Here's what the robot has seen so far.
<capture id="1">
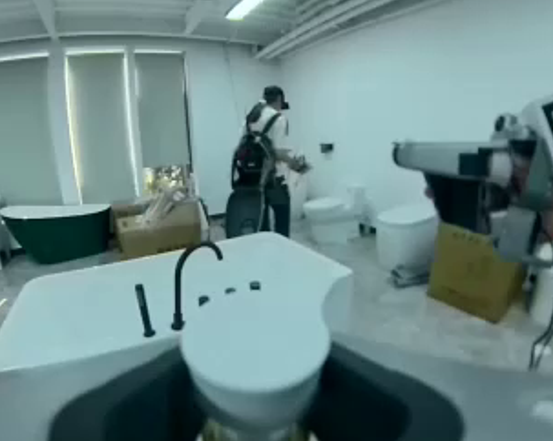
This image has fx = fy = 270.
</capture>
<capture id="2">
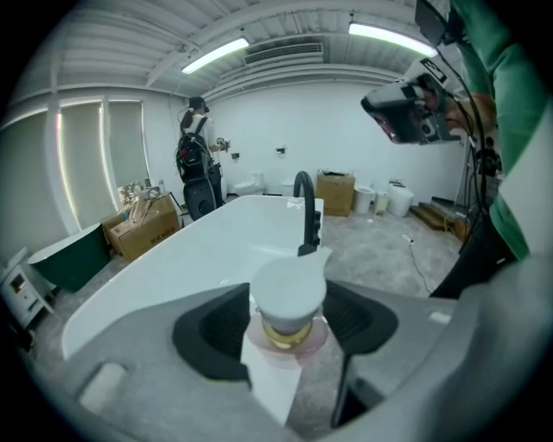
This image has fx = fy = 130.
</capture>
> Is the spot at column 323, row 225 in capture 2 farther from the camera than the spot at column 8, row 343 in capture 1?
yes
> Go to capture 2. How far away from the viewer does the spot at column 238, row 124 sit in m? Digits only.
2.49
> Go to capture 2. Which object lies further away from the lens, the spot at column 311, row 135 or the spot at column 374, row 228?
spot at column 311, row 135
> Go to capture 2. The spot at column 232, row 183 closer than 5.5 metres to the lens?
yes
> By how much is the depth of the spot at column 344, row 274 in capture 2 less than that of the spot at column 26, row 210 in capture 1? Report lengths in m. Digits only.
1.41
